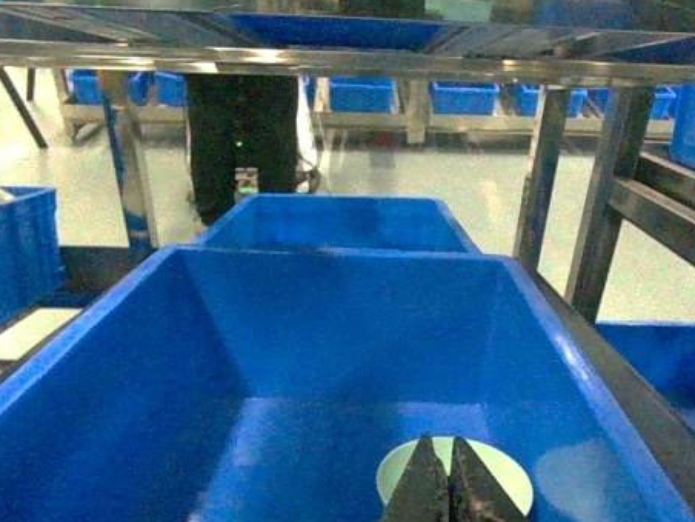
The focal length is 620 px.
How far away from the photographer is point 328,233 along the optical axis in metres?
1.051

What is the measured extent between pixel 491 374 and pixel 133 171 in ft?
2.236

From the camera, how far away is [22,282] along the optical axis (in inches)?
37.89

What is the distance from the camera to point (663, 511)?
10.16 inches

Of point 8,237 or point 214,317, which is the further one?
point 8,237

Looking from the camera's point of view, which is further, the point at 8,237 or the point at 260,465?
the point at 8,237

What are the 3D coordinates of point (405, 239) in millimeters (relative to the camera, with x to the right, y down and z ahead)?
(100, -36, 1047)

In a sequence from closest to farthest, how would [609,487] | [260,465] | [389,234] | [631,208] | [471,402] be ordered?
1. [609,487]
2. [260,465]
3. [471,402]
4. [631,208]
5. [389,234]

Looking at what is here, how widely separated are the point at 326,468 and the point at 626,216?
1.965 feet

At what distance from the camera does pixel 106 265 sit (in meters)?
1.111

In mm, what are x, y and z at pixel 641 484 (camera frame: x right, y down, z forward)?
(142, 107, 278)

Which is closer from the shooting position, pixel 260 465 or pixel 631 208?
pixel 260 465

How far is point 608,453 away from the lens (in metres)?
0.318

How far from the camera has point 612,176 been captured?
0.930 meters

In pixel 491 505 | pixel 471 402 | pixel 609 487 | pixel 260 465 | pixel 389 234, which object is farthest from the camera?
pixel 389 234

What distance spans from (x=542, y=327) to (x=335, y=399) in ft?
0.929

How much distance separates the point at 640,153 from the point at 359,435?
62.6cm

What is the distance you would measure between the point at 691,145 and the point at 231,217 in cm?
74.4

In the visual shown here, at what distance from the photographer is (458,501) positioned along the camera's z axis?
0.078 m

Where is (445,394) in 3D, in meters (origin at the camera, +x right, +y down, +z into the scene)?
(0.109, 0.148, 0.666)

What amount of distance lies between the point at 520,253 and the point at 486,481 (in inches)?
38.93

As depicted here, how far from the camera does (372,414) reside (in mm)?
643

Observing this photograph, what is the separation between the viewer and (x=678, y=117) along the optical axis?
3.366ft
